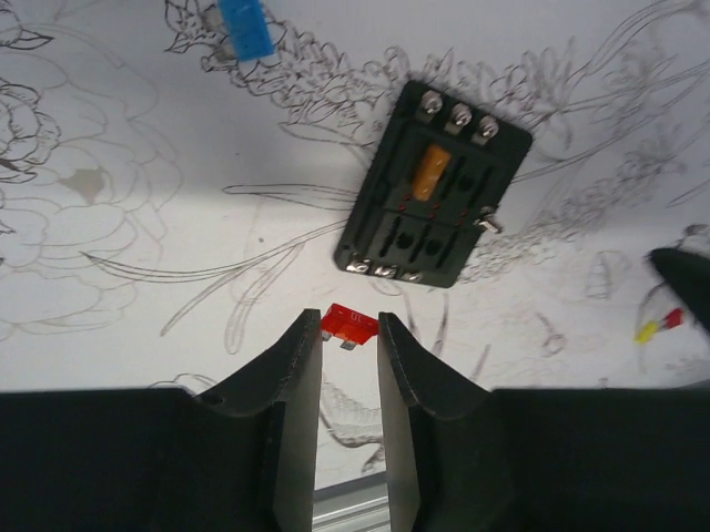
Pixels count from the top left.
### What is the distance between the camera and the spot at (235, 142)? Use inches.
6.2

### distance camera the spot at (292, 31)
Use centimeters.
14.4

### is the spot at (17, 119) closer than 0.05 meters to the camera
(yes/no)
No.

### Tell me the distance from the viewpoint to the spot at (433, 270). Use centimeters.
19.6

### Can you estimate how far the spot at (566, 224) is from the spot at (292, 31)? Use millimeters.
178

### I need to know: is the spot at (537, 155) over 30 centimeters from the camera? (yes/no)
No.

